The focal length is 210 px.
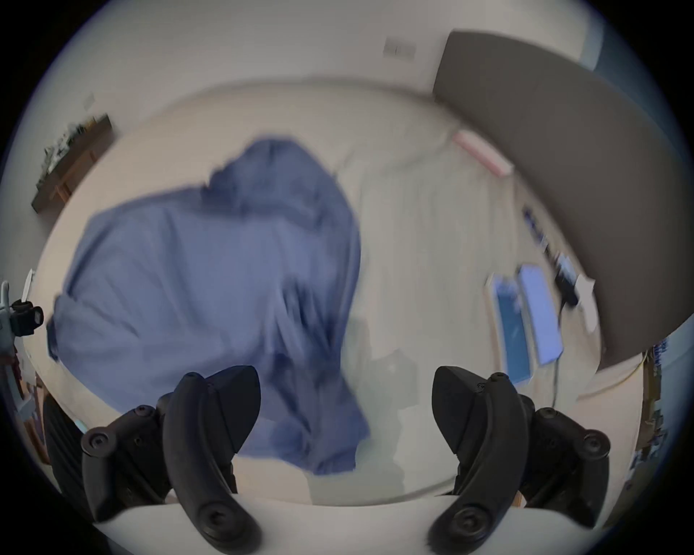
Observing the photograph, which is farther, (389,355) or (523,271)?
(523,271)

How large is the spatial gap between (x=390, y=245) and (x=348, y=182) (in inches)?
5.47

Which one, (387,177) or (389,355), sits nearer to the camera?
(389,355)

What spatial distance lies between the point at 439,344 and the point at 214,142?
2.119 feet

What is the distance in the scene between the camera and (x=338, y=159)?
354 millimetres

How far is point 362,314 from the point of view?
8.77 inches

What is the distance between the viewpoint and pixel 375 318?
0.730 feet

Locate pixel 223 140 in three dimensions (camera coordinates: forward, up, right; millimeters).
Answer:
(386, 354, -318)

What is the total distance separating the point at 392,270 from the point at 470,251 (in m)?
0.14

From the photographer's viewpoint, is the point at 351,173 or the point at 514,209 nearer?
the point at 351,173

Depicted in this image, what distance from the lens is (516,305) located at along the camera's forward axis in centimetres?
24.7

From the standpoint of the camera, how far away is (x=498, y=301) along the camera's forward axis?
24.7 cm

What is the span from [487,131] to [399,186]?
27.20 inches

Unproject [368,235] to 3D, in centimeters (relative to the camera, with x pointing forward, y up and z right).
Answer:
(27.2, 5.7, 2.9)

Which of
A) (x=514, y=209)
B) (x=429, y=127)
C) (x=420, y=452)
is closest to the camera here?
(x=420, y=452)

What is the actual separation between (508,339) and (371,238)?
0.807ft

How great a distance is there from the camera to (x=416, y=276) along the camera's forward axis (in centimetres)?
25.2

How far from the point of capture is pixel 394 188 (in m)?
0.33

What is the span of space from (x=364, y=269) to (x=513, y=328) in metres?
0.24

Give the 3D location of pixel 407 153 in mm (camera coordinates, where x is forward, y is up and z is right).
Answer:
(399, 283, 137)

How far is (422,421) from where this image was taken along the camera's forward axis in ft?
0.57

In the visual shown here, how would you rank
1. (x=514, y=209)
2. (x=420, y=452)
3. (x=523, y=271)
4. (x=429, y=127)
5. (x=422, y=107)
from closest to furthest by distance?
(x=420, y=452) → (x=523, y=271) → (x=514, y=209) → (x=429, y=127) → (x=422, y=107)

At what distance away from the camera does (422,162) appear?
389 millimetres
